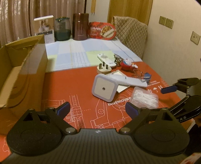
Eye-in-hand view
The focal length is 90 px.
Which is nearer to the camera, would you say: the square white night light at (104, 89) or the open cardboard box at (25, 70)? Answer: open cardboard box
In this picture, how far from the camera is point (136, 47)? Give it in mm. Answer: 866
At what distance from the camera does point (78, 8) appear? Give it in mm. Answer: 1153
So how far is point (78, 8) from the open cardboard box at (25, 70)? Give it in mm. Answer: 1519
How far does point (74, 107) lie from the point of view of this shot? Give it in mm. Answer: 235
Now find how far the square white night light at (104, 89) is from point (24, 128). Give it in mm. Answer: 211
Of the two, point (110, 20) and point (116, 110), which is closest to the camera? Answer: point (116, 110)
Find the depth of point (24, 128). Give it in mm. Answer: 49
